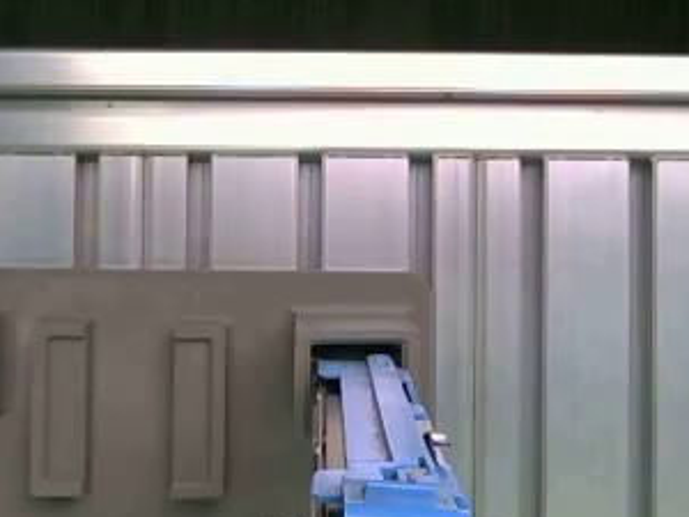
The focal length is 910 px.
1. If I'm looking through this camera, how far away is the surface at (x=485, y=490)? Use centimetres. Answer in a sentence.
It's roughly 33.4 cm from the lens.
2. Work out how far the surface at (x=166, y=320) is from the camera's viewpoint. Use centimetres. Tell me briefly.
Close to 31.5 cm.
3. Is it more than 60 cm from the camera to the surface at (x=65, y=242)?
No.
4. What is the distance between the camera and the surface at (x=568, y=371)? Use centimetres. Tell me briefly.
Approximately 33.3 cm.
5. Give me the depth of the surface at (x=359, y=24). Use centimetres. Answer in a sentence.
I'd estimate 110.5 cm.
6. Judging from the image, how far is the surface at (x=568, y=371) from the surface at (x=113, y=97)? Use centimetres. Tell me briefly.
About 19.0 cm, straight-line.
